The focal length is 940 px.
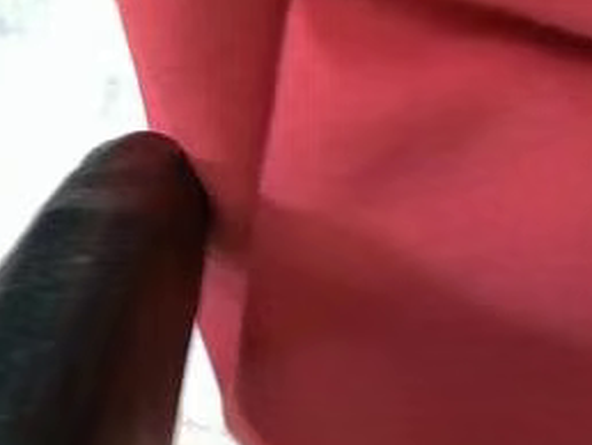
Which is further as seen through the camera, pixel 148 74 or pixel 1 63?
pixel 1 63

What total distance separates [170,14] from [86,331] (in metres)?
0.029

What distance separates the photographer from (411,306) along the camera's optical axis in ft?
0.262

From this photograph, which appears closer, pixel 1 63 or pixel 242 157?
pixel 242 157

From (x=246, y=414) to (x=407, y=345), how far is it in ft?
0.075

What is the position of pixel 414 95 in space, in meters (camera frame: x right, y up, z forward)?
(0.009, 0.010, 0.073)

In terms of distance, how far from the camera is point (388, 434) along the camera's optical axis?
0.282 ft

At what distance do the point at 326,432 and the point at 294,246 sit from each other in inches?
0.76

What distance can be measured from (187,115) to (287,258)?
0.63 inches

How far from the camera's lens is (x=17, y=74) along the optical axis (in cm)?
63.8

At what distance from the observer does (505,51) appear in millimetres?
70

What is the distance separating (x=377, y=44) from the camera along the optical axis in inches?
2.87

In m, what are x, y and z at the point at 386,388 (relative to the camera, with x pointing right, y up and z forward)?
(0.008, -0.015, 0.084)

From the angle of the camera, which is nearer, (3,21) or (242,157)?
(242,157)

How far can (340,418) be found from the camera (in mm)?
89

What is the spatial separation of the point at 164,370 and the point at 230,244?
18 mm

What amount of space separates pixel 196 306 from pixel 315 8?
31 mm

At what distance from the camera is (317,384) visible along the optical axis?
0.089 m

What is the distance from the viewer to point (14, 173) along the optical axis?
0.651 meters

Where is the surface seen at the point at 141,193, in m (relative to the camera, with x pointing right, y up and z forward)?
(-0.013, 0.003, 0.078)

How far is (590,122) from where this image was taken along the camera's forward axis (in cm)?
6.9
